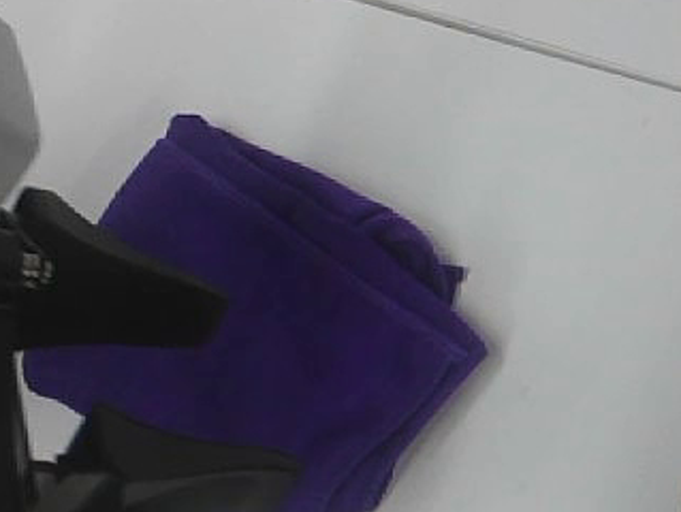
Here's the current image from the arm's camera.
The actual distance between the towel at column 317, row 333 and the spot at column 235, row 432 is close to 5.0 cm.
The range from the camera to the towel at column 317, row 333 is 42.4 cm.
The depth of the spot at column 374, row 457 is 41.0 cm.
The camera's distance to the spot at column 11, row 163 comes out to 26.5 cm.
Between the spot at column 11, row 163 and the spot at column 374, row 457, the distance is 19.9 cm.
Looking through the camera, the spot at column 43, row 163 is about 48.9 cm away.
